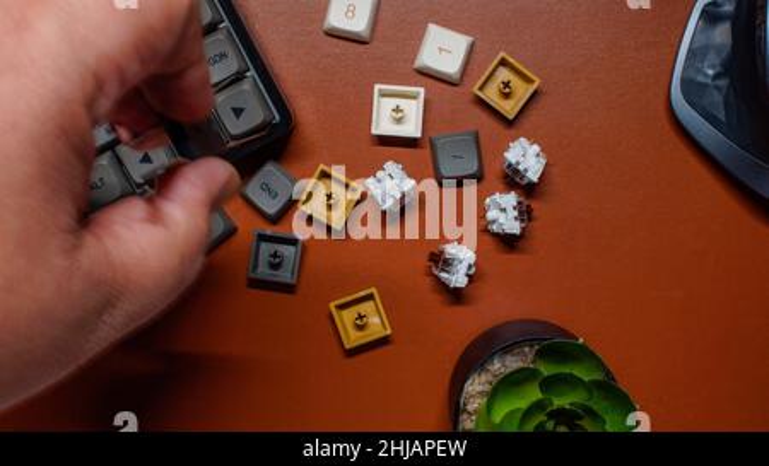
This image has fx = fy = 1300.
the black plant pot camera range	42.0 centimetres
closer: the white keycap at pixel (443, 53) or point (103, 287)	Point (103, 287)
the black plastic object at pixel (275, 262) → the white keycap at pixel (443, 53) length	9.4 centimetres
spatial distance the black plant pot at pixel (494, 349) to the gray keycap at pixel (270, 192)	9.6 centimetres
the arrow key at pixel (243, 110) depth from viewpoint	44.0 centimetres
true distance point (598, 186) to the arrow key at pixel (243, 110)	12.7 centimetres
the black plastic object at pixel (275, 262) distance from lens	44.7 centimetres
